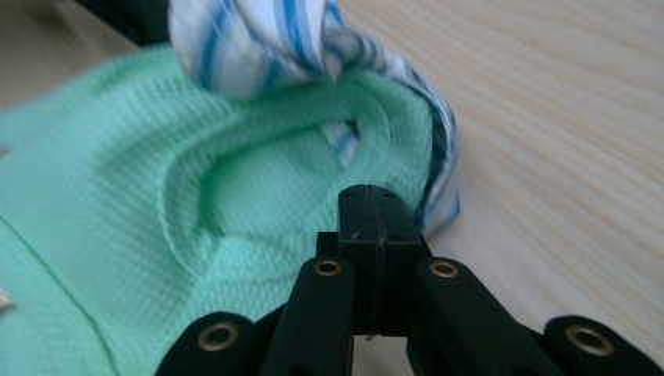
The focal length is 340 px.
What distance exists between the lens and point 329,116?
111mm

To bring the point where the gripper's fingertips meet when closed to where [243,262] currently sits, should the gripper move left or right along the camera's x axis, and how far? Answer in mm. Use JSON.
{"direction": "left", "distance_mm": 33}

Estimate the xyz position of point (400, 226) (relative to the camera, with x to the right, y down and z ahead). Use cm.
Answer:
(1.6, 0.9, 7.8)

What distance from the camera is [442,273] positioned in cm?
6.8

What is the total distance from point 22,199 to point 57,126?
0.096 ft

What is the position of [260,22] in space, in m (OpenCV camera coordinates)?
(-0.019, -0.044, 0.091)

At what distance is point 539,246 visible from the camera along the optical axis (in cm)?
11.3

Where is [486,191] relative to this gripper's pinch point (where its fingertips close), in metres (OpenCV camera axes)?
(0.047, -0.005, 0.010)

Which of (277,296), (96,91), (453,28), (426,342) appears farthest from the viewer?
(453,28)

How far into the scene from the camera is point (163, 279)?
0.092 m

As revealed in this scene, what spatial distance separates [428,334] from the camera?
6.5 cm

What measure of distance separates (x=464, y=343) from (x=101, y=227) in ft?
0.317

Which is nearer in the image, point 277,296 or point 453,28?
point 277,296

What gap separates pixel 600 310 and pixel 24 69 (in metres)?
0.259

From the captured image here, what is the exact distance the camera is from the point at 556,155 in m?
0.126

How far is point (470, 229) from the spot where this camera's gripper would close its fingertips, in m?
0.040

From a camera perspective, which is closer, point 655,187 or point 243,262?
point 243,262

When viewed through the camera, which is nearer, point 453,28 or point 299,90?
point 299,90

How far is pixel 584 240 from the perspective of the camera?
0.113 meters

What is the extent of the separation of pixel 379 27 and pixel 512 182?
0.305 feet

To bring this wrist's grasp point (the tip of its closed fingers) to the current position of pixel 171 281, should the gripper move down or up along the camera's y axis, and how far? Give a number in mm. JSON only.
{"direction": "down", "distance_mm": 19}

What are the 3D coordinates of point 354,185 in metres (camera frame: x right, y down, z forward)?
(0.007, -0.001, 0.097)

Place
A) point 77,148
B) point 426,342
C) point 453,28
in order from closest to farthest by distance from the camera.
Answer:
point 426,342 < point 77,148 < point 453,28

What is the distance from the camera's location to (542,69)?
143mm

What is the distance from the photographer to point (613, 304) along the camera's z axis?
0.104 metres

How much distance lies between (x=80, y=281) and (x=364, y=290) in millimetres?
79

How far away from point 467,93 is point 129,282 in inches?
5.43
